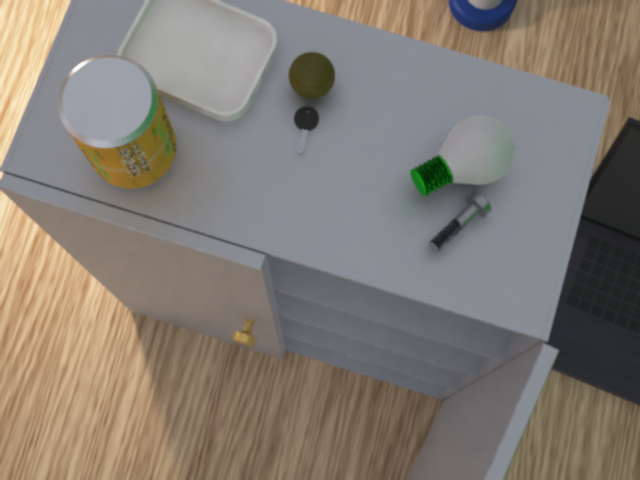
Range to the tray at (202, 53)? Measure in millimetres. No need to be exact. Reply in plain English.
I'd estimate 831 mm.

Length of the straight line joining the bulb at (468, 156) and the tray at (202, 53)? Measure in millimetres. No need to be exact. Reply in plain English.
My estimate is 250 mm.

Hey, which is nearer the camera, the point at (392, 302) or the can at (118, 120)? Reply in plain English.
Pretty sure it's the can at (118, 120).

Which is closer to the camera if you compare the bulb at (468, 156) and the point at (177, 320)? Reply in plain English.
The closer one is the bulb at (468, 156).

